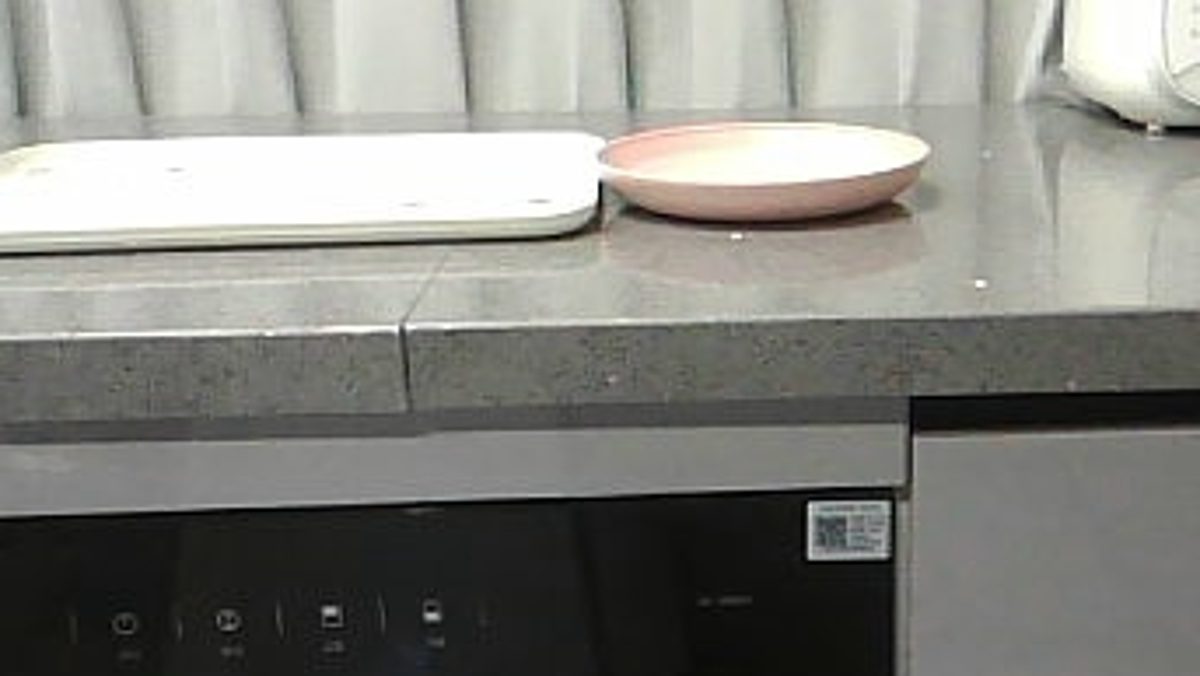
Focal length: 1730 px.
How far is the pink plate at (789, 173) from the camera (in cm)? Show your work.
Real size: about 17.7 cm
Edges: (603, 173), (918, 173)
Size in the image = 918 - 603 = 315 px
Distance from the camera = focal length * real size / size in the image = 1730 * 17.7 / 315 = 97.2 cm
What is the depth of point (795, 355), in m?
0.784
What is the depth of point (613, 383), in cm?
78.2
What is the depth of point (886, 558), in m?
0.836
